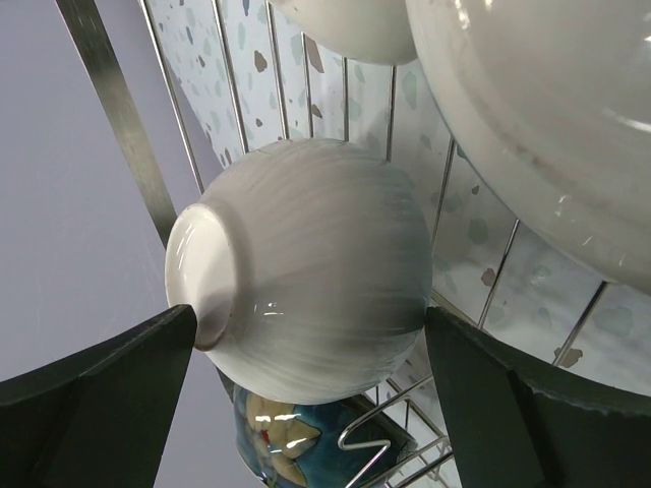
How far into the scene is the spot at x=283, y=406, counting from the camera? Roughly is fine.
Around 20 cm.
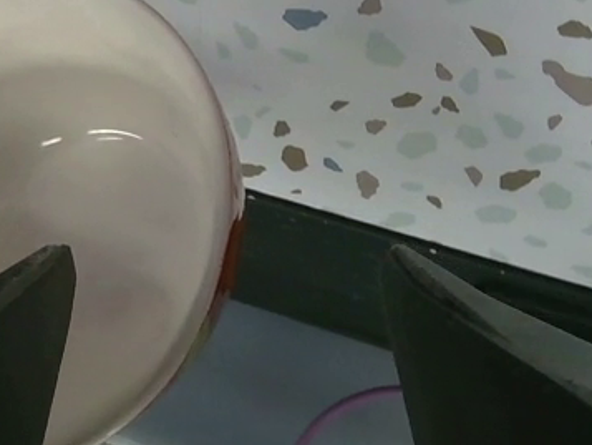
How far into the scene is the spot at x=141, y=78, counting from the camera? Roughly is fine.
Around 17 cm.
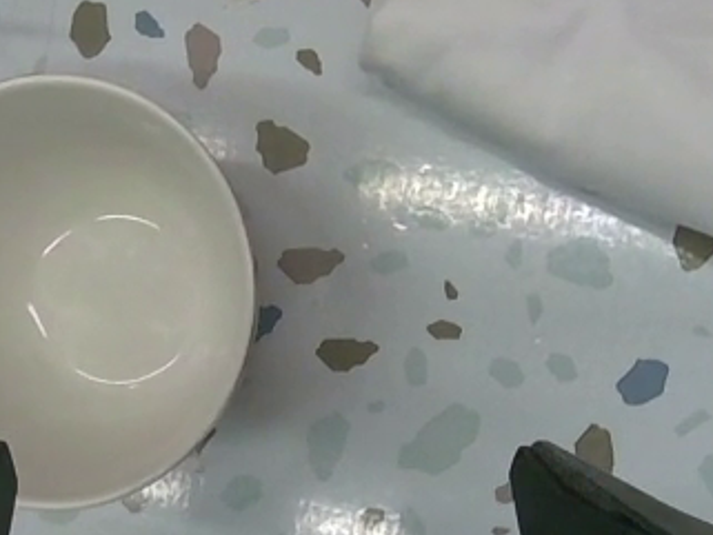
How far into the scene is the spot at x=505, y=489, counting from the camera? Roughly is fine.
Around 27 cm.
